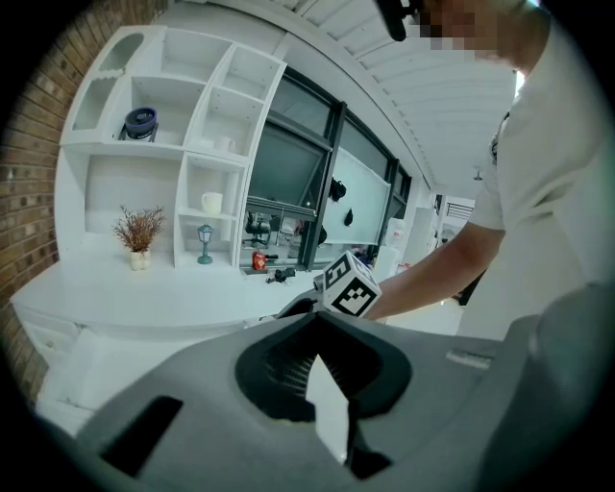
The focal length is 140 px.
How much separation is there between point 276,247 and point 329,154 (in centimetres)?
125.0

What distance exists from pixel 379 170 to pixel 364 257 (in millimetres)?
1636

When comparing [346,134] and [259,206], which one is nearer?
[259,206]

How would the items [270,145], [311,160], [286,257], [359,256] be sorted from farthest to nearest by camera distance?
[359,256] > [286,257] > [311,160] > [270,145]

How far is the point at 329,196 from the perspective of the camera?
5.855 ft

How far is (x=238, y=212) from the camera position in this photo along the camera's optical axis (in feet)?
2.053

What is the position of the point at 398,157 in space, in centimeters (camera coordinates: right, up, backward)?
(177.5, 176.0, -239.7)

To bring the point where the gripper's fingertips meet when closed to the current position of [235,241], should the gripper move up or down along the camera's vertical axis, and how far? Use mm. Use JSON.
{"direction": "up", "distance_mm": 66}

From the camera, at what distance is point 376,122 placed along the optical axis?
1.652 meters

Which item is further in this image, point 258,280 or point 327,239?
point 327,239

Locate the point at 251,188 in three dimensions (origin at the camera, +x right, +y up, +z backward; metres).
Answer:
(-0.545, 0.515, -1.241)

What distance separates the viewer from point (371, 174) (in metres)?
2.177

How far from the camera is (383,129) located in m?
1.749

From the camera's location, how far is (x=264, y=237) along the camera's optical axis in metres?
1.542

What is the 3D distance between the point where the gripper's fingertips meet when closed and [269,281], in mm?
1342

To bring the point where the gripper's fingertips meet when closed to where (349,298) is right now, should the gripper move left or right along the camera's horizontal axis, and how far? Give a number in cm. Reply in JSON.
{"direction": "right", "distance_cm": 4.6}

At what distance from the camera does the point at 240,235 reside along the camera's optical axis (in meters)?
0.664

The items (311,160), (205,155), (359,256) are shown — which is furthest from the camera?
(359,256)

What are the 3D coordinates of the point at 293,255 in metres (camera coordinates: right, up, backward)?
(-0.211, -0.139, -1.837)

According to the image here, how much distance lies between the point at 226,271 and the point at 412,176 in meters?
4.231

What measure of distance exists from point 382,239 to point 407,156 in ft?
5.806

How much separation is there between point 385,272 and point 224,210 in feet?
7.481

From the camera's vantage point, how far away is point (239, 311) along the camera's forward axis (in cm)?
41.6

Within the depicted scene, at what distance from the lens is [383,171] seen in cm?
246.0

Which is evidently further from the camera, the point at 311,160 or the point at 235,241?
the point at 311,160

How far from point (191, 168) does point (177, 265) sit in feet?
1.595

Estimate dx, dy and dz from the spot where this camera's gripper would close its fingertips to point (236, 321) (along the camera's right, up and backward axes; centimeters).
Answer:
(-22.9, -18.0, -27.0)
